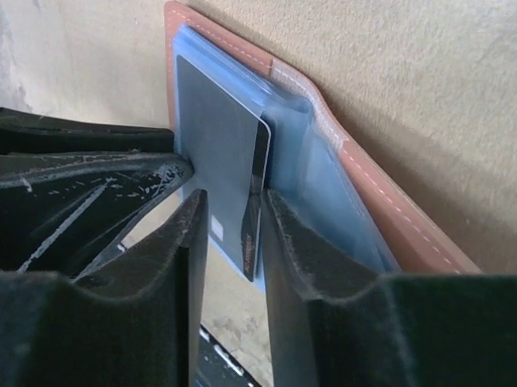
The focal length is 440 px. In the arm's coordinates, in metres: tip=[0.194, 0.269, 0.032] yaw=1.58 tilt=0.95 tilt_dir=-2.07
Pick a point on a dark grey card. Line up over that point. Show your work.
Dark grey card: pixel (222, 134)
Where the gripper would land: (253, 187)
Error right in the image ≈ -0.018 m
Error up in the image ≈ 0.014 m
Image right, in the arm's axes = (cos(yaw), sin(yaw)) = (cos(1.58), sin(1.58)) = (-0.009, 1.000)
Image up, in the arm's axes = (-sin(yaw), cos(yaw)) = (-1.000, -0.009)
Move = error right * image right + error up * image up = -0.018 * (-0.009, 1.000) + 0.014 * (-1.000, -0.009) = (-0.014, -0.018) m
Target = tip + move = (0.194, 0.269) + (-0.014, -0.018) = (0.180, 0.251) m
Distance to move = sqrt((-0.014)^2 + (-0.018)^2) = 0.023 m
Lined up to begin with (within 0.02 m)? 0.023 >= 0.02, so no
